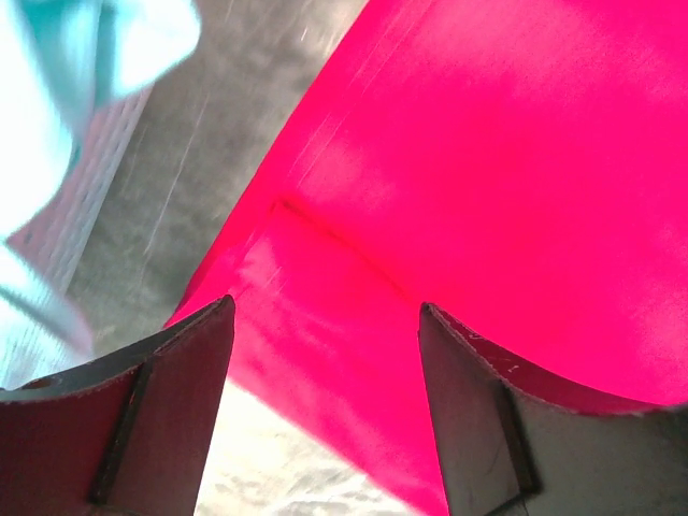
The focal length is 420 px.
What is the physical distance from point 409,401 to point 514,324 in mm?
69

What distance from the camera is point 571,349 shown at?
0.201 m

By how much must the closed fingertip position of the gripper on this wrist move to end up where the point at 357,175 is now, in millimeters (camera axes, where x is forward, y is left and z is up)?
(41, -13, 56)

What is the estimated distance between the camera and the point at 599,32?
0.521ft

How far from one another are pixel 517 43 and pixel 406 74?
4.4cm

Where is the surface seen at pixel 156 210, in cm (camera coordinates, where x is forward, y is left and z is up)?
(21.2, 9.4, 2.6)

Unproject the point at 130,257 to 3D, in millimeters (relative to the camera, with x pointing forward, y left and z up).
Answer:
(223, 113, 2)

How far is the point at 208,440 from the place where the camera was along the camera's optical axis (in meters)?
0.123

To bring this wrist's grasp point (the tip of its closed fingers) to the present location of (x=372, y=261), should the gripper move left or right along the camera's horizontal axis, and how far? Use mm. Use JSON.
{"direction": "right", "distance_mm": 20}

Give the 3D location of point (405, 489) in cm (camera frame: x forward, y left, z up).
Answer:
(24.2, -3.7, -13.3)

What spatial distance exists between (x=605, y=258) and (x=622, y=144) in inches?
1.93

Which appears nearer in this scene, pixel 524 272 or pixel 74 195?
pixel 74 195

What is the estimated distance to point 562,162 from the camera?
0.176 metres

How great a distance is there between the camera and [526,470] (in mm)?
63

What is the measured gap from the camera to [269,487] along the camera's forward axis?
26.1 cm

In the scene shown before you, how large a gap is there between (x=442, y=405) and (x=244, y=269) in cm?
12.9

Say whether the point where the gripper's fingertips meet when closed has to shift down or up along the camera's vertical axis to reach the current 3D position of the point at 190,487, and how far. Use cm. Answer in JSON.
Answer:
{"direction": "down", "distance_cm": 4.2}

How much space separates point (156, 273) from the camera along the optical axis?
0.224 meters

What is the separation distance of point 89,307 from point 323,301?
137mm

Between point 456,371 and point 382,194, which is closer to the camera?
point 456,371

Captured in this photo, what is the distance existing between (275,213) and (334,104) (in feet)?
0.187

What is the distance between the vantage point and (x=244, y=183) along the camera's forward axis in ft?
0.658

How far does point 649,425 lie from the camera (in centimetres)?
4.2

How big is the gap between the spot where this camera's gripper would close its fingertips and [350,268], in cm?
5.9

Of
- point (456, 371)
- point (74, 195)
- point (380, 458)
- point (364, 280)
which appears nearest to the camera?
point (456, 371)

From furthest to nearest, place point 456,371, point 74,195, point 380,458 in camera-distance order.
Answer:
point 380,458 > point 74,195 > point 456,371
